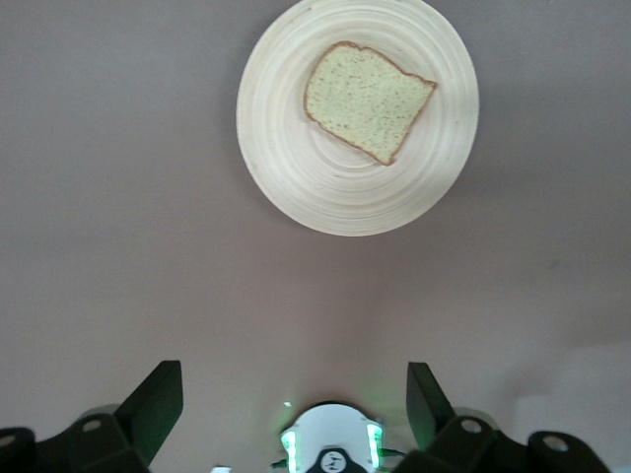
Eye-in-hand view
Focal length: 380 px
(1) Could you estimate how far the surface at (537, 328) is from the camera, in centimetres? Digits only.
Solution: 66
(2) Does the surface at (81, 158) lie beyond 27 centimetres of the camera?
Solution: yes
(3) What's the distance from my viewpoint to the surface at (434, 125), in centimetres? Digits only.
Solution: 50
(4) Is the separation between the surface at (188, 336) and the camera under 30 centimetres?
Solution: no
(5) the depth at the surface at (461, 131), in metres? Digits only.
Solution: 0.50
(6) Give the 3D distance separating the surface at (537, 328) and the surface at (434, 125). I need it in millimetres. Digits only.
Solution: 417
